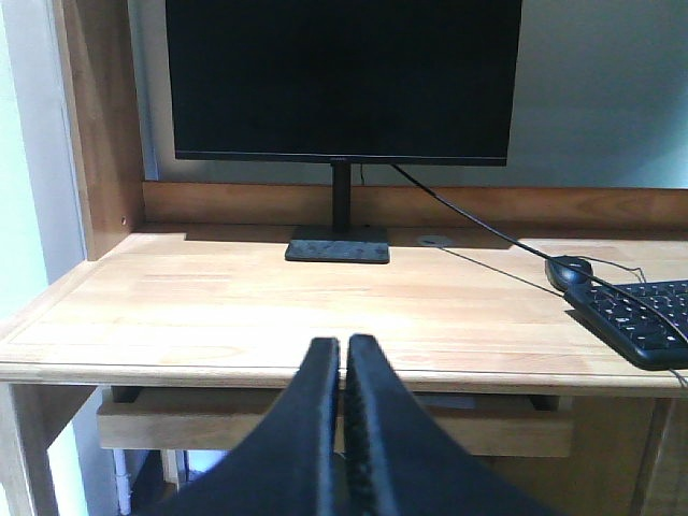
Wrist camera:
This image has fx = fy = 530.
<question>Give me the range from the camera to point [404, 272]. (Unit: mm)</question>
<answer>836 mm.</answer>
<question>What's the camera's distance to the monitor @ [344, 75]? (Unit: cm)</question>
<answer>82.9 cm.</answer>
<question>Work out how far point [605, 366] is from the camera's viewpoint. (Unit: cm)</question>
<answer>59.3 cm.</answer>
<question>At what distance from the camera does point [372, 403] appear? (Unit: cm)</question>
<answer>8.7 cm.</answer>
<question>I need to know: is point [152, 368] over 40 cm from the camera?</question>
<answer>Yes.</answer>
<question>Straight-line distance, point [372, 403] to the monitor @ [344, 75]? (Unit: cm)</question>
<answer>79.3 cm.</answer>
